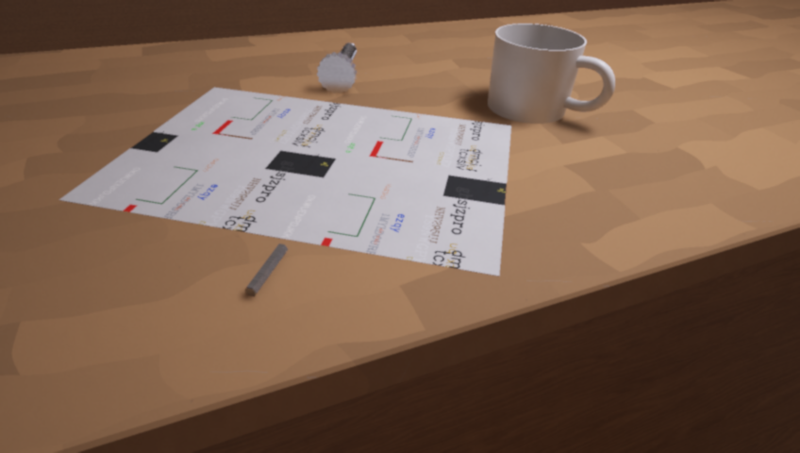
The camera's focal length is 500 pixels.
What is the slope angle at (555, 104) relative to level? Around 87°
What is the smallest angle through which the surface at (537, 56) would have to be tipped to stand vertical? Around 1°
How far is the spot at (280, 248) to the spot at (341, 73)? Around 0.25 meters
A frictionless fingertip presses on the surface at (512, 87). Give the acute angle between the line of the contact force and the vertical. Around 88°
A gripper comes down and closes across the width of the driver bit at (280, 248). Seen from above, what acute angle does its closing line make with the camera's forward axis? Around 75°
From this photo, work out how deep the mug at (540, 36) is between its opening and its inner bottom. Around 0.07 meters
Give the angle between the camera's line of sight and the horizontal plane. Around 37°
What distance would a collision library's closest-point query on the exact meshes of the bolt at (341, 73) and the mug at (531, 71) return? Around 0.13 meters
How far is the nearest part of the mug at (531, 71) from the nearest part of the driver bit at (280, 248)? Around 0.27 meters
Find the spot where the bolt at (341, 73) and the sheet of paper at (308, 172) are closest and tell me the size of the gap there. Around 0.02 meters
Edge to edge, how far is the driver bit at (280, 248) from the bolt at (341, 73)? Around 0.25 meters
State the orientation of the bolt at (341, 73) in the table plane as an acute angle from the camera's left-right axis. Around 85°
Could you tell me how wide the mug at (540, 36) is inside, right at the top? Around 0.08 meters
